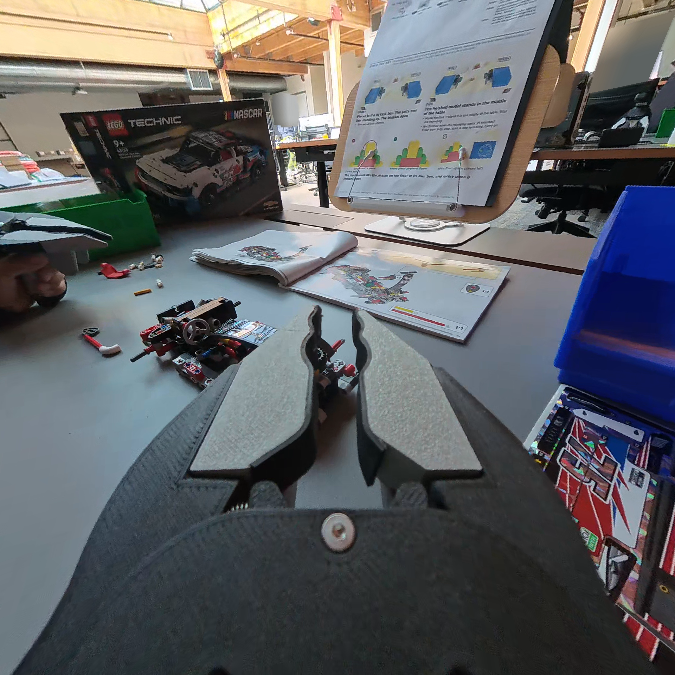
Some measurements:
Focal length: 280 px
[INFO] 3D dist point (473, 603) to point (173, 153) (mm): 958
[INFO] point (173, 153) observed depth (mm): 724
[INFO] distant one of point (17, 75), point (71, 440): point (17, 75)
